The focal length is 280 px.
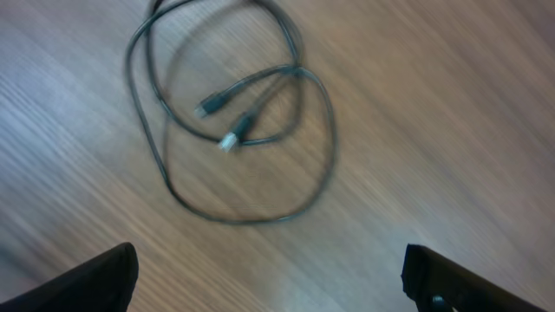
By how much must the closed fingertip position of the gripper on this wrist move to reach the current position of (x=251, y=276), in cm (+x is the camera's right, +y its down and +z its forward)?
(-2.0, 6.7, 14.2)

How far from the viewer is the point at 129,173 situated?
22.4cm

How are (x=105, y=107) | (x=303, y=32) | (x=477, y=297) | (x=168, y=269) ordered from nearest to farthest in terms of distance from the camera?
(x=477, y=297)
(x=303, y=32)
(x=105, y=107)
(x=168, y=269)

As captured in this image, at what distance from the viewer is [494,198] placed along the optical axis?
0.208 m

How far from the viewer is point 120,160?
0.223 metres

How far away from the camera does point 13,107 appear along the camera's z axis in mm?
219

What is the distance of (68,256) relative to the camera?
0.247 meters

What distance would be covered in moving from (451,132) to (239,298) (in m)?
0.215

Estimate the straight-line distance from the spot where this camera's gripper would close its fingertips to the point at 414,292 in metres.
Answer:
0.047

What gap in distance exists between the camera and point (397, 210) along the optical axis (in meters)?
0.215

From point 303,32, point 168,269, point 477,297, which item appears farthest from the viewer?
point 168,269

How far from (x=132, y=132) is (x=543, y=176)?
307mm

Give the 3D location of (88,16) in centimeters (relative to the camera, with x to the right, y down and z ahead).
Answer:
(-13.4, -10.0, 20.0)

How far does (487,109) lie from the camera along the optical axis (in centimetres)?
19.5

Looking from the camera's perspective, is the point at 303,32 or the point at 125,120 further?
the point at 125,120

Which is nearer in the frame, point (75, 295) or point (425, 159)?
point (75, 295)

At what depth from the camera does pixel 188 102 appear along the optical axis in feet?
0.684

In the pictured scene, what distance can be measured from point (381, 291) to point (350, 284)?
1.01 inches

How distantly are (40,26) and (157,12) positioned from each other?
0.090m

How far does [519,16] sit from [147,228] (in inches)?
12.20

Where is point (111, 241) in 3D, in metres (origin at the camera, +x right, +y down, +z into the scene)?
(-0.140, 0.074, 0.240)

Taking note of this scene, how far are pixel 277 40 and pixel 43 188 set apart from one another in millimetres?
226

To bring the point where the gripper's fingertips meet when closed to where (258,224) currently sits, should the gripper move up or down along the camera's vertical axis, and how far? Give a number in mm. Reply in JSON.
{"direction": "down", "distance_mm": 21}

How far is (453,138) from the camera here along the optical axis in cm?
20.1

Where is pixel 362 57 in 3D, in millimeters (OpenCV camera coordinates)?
(61, -67, 193)

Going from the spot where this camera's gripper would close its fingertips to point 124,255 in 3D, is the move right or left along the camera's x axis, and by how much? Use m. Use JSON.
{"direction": "left", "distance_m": 0.046}
